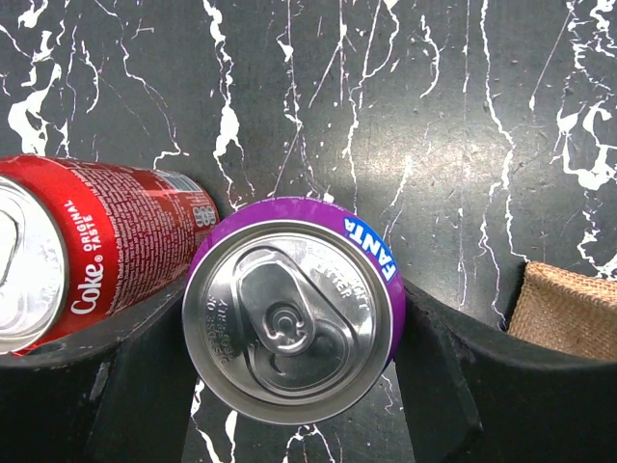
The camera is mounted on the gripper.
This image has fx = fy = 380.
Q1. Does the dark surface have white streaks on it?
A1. Yes, the dark surface has white streaks running across it.

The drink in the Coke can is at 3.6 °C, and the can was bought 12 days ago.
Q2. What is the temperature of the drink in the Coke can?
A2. The drink in the Coke can is at 3.6 °C.

Q3. Please verify whether the lens is less than 0.068 m from the spot at column 569, row 309.
A3. no

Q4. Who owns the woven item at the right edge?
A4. The photo doesn't show who owns the woven item, so I can't tell.

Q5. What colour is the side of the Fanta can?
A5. Purple, with some blue

Q6. I'd like the distance from the camera to the spot at column 67, row 286.
A6. about 0.106 m

